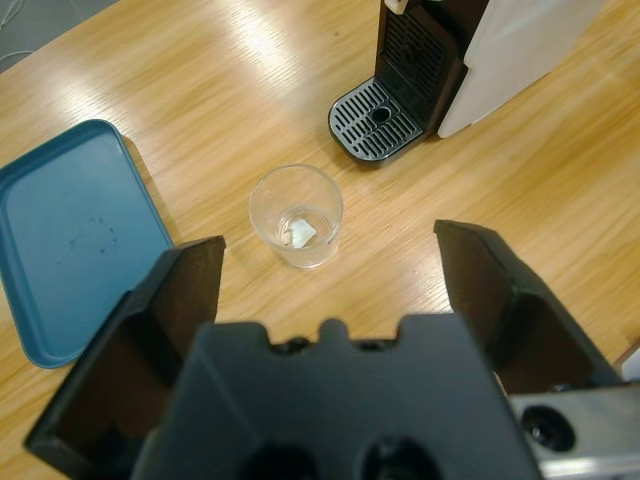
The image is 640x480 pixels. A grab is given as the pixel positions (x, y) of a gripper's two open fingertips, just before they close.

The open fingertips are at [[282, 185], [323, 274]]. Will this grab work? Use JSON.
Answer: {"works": false, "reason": "finger_hits_object"}

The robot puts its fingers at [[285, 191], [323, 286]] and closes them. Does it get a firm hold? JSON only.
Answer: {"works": false, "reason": "slips"}

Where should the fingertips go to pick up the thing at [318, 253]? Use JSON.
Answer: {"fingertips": [[246, 227], [347, 192]]}

